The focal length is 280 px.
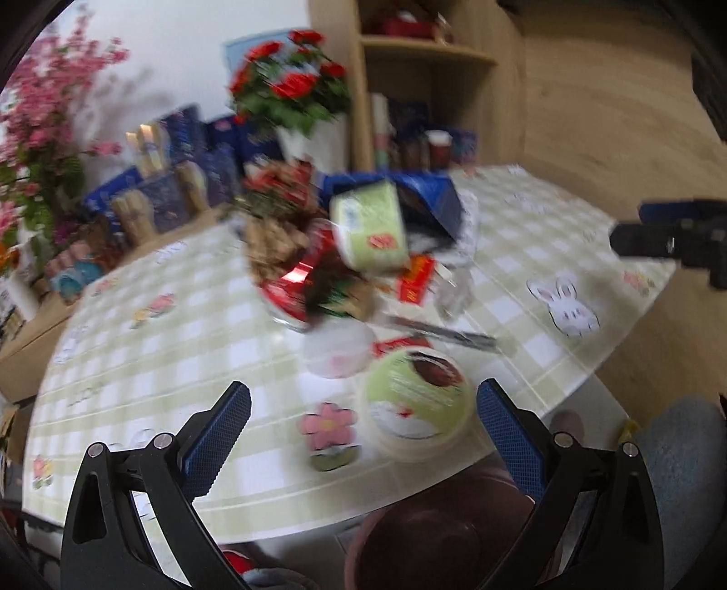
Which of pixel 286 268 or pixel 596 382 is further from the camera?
pixel 596 382

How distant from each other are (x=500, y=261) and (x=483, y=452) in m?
0.251

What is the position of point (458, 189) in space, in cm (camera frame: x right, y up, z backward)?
(20.8, 24.4, -54.5)

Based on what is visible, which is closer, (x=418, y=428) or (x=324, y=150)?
(x=418, y=428)

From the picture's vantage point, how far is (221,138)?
0.633 m

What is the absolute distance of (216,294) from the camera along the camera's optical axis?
33.6 cm

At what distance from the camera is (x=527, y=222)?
41.4 cm

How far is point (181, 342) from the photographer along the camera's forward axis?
27.4cm

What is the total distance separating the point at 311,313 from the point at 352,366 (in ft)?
0.195

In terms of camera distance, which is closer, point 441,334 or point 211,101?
point 441,334

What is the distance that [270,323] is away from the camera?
28.6 cm

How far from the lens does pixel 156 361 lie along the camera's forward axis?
25.3 cm

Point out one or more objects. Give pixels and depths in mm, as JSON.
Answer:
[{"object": "green round lid", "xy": [416, 402], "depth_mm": 181}]

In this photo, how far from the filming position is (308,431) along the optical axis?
19.3 centimetres

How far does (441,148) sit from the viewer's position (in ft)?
2.176

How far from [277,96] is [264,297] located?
44.9 cm

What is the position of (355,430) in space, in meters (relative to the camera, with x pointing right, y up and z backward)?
(-0.005, -0.095, -0.192)

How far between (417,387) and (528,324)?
149 mm
